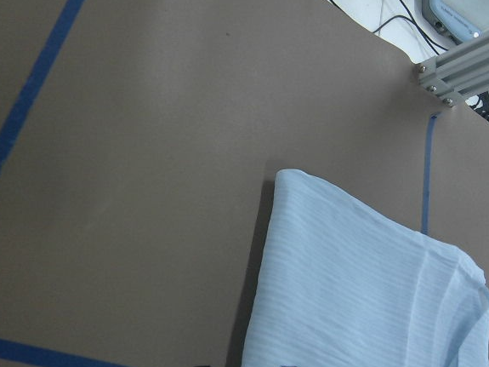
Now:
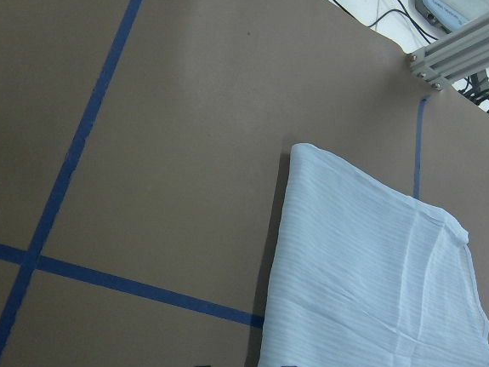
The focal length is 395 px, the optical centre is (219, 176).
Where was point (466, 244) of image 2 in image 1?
[484, 285]
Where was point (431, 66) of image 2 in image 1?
[443, 79]
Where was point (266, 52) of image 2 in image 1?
[249, 57]
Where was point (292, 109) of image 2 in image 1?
[279, 126]
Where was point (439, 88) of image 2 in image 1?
[451, 104]
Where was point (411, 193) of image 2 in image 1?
[419, 228]
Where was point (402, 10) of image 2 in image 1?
[408, 17]
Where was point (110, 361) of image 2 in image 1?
out of view
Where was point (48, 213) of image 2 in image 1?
out of view
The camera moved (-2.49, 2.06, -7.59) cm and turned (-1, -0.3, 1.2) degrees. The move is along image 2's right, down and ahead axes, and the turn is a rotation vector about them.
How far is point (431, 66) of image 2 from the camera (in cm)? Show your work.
Match in image 1: (443, 79)
Lens distortion: small
Corrected for the turn = (443, 79) rotated by (1, 0.3, -1.2) degrees = (445, 67)
Shift in x = 445 − 431 = 14 px
Pixels from centre = 445 − 219 = 226 px
Depth = (focal length × move right − pixels from centre × move ahead) / shift = (395 × (-2.49) − 226 × (-7.59)) / 14 = (-983.55 − (-1715.34)) / 14 = 731.79 / 14 = 52.3 cm
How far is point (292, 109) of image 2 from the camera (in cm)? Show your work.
Match in image 1: (279, 126)
Lens distortion: small
Corrected for the turn = (279, 126) rotated by (1, 0.3, -1.2) degrees = (280, 118)
Shift in x = 280 − 292 = -12 px
Pixels from centre = 280 − 219 = 61 px
Depth = (focal length × move right − pixels from centre × move ahead) / shift = (395 × (-2.49) − 61 × (-7.59)) / (-12) = (-983.55 − (-462.99)) / (-12) = -520.56 / (-12) = 43.4 cm
